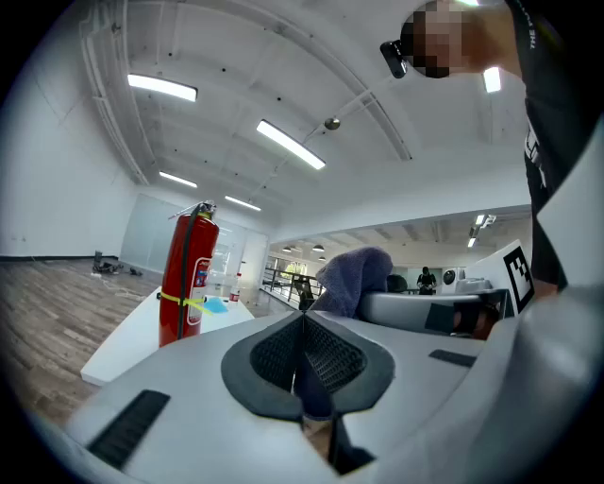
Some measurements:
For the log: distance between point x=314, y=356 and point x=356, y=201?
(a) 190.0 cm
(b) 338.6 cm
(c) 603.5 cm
b
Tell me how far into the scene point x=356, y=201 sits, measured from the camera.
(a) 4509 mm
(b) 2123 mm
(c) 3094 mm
c
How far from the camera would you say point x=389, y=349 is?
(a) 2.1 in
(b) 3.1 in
a
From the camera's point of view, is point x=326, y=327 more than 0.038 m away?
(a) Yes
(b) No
a
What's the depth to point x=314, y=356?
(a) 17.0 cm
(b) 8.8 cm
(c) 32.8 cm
b
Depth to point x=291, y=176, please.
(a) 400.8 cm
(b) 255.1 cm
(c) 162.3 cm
a
